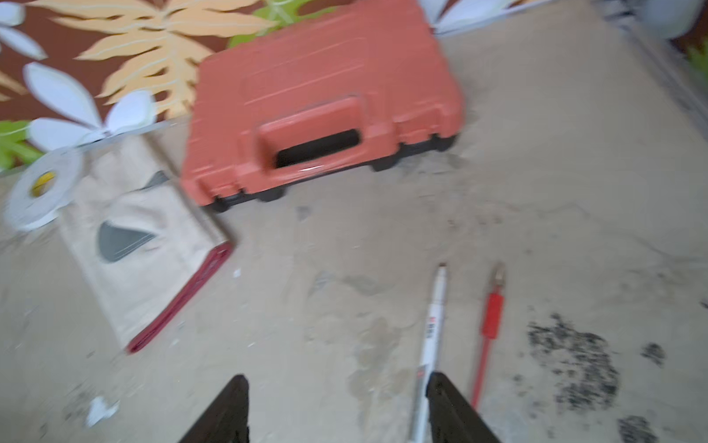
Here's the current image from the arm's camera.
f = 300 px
The camera is separated from the point at (150, 326) by 26.4 cm.
The camera is separated from the point at (233, 20) by 34.2 cm.
The camera is separated from the point at (446, 261) by 25.2 cm.
The camera is separated from the point at (603, 161) by 26.3 cm.
The camera is separated from the point at (350, 316) by 24.6 cm.
